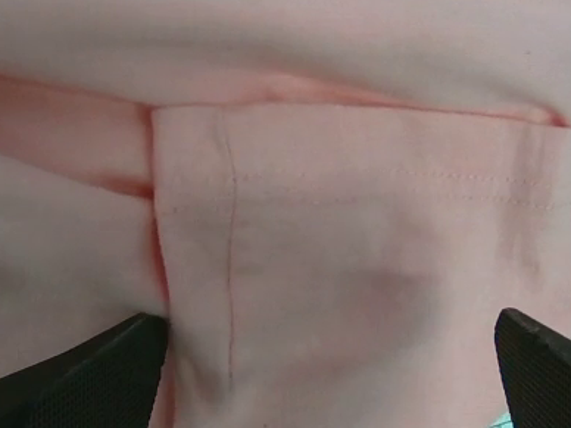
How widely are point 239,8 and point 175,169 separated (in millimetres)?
38

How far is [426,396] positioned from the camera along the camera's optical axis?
0.581ft

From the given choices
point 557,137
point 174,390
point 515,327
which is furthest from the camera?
point 557,137

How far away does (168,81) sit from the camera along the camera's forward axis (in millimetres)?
133

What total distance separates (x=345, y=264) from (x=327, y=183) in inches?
0.97

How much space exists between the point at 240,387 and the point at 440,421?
0.073 meters

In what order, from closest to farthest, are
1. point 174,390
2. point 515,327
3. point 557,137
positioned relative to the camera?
point 515,327 → point 174,390 → point 557,137

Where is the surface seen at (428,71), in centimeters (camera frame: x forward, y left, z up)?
(14.9, -3.7, 3.7)

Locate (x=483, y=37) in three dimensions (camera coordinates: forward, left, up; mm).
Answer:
(150, -52, 46)

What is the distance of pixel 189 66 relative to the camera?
132 millimetres

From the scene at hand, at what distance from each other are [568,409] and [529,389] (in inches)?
0.85

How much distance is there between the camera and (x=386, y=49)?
0.142 m

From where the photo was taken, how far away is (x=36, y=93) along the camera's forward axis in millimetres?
131

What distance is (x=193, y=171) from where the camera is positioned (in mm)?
137

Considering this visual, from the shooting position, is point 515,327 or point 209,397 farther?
point 209,397

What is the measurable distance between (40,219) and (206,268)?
0.038 m

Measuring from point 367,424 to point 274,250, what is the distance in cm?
6.6

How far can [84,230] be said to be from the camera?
0.135m

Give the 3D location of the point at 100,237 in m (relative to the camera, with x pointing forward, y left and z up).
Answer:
(0.136, 0.042, -0.006)

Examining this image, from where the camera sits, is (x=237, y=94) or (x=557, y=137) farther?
(x=557, y=137)

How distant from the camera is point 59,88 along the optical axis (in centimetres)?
13.2

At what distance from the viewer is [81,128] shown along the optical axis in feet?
0.440
